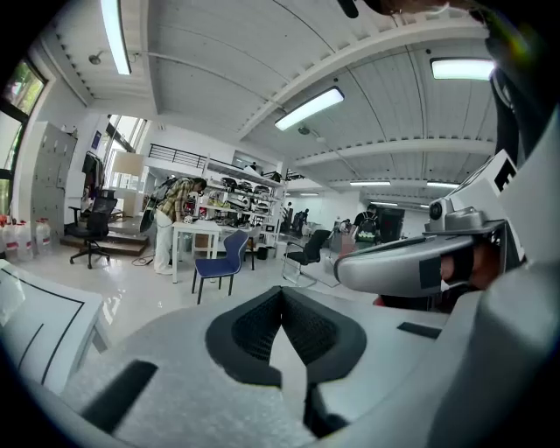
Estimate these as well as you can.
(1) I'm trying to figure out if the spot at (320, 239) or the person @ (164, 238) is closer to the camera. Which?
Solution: The person @ (164, 238) is nearer the lens.
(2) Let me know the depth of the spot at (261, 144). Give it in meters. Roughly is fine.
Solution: 3.29 m or so.
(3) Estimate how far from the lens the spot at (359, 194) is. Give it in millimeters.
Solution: The spot at (359, 194) sits about 4414 mm away.
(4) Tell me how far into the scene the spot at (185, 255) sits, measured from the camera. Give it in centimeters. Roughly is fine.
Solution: I'd say 225 cm.
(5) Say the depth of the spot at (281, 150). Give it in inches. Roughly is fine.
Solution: I'd estimate 137 in.
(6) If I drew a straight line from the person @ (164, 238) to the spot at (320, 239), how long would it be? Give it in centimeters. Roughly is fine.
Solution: Just about 229 cm.
